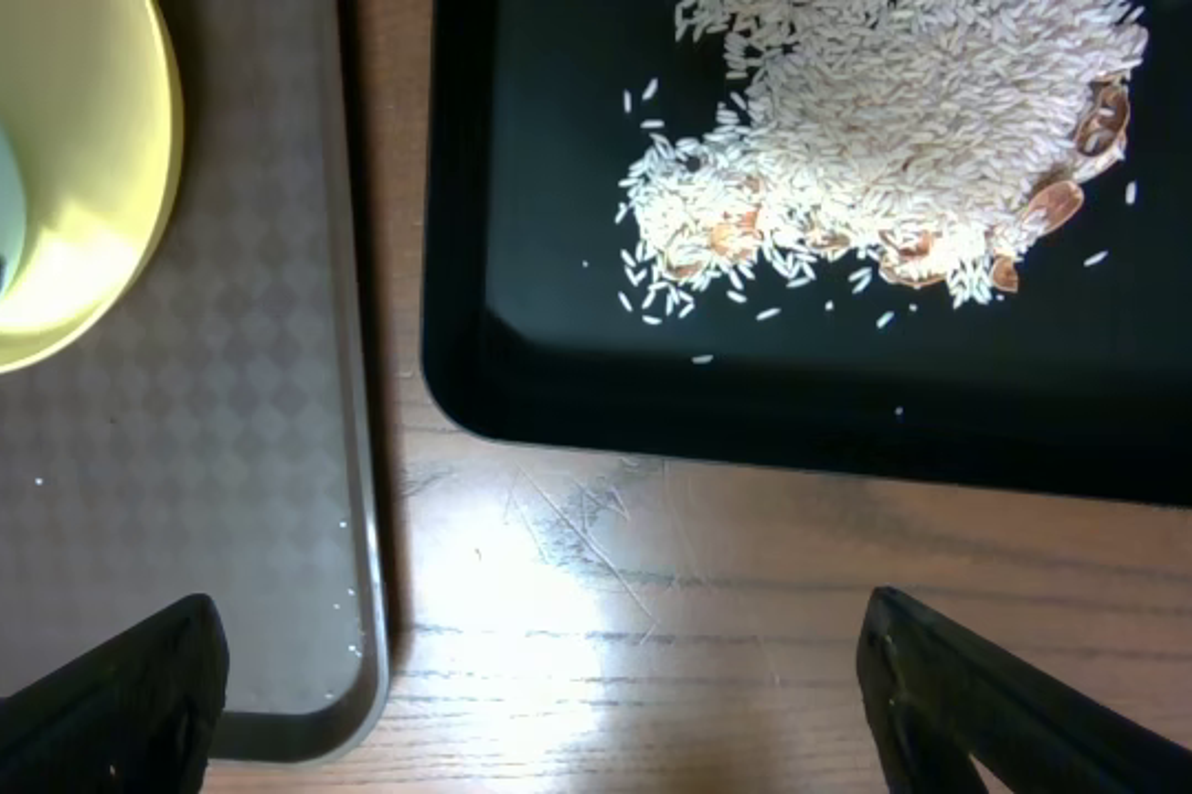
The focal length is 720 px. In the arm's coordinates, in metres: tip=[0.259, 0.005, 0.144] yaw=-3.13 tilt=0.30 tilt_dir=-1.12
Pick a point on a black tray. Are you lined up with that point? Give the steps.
Black tray: at (1056, 389)
Where the gripper would land: (584, 444)
Offset right in the image ~ 0.145 m
Offset up in the image ~ 0.018 m
Image right, in the arm's axes = (cos(yaw), sin(yaw)) = (cos(-3.13), sin(-3.13)) = (-1.000, -0.012)
Image up, in the arm's axes = (-sin(yaw), cos(yaw)) = (0.012, -1.000)
Move = offset right * image right + offset up * image up = 0.145 * (-1.000, -0.012) + 0.018 * (0.012, -1.000) = (-0.145, -0.020) m
Target = tip + move = (0.259, 0.005) + (-0.145, -0.020) = (0.114, -0.015) m
Distance to move = sqrt((-0.145)**2 + (-0.020)**2) = 0.146 m
Lined up (within 0.02 m)? 0.146 >= 0.02, so no
